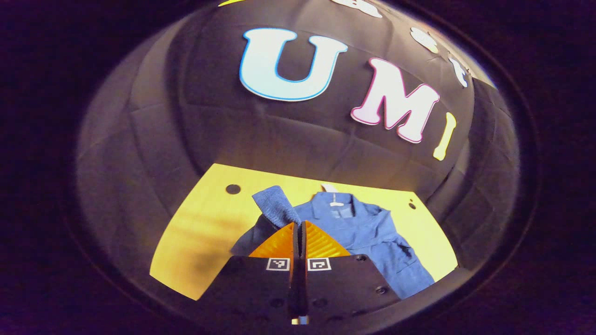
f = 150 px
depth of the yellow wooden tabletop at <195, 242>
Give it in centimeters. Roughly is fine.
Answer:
Approximately 27 centimeters.
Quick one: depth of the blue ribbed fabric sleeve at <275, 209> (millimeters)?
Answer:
Approximately 160 millimeters.
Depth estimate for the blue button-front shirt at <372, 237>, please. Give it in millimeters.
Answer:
Approximately 375 millimeters.
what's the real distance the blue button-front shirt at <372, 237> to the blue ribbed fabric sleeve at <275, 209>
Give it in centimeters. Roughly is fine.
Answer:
Approximately 38 centimeters.
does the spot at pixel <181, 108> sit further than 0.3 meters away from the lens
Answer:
Yes.
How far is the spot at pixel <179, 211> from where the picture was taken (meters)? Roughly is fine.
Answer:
Approximately 0.34 meters.
